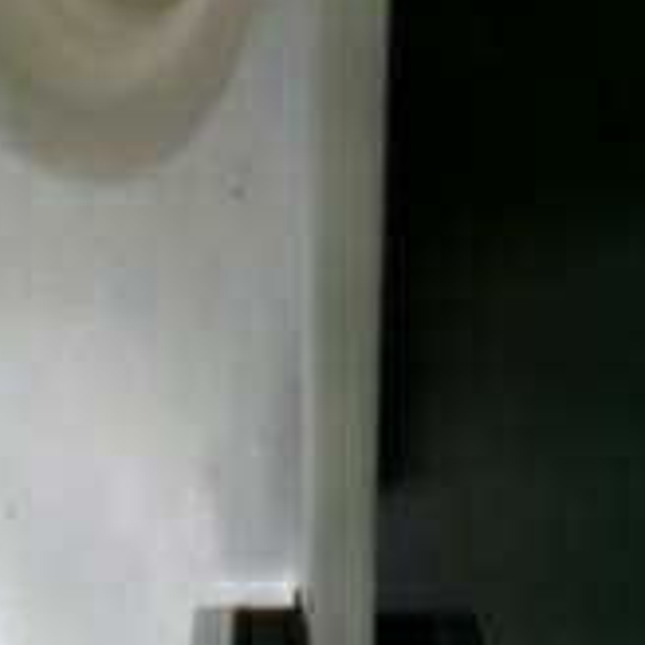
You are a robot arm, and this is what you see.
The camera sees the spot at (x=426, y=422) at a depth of twelve centimetres.
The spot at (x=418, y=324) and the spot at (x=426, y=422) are one centimetre apart.
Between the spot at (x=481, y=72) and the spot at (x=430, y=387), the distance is three centimetres.
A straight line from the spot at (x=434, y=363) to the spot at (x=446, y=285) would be one centimetre long.
